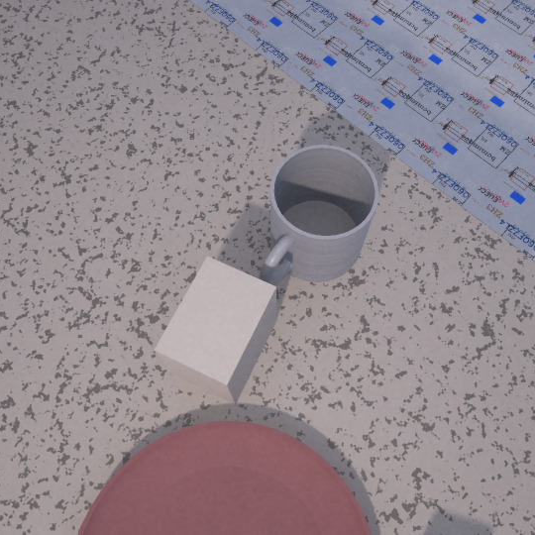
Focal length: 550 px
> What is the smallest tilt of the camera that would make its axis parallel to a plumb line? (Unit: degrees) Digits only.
22
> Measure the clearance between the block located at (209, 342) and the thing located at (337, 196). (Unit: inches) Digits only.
0.4
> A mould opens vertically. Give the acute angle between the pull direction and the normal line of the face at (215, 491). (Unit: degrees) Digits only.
0
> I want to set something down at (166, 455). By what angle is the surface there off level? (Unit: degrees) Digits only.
26
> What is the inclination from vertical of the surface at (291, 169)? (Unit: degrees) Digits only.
0
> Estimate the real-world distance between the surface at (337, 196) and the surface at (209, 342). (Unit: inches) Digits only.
7.7
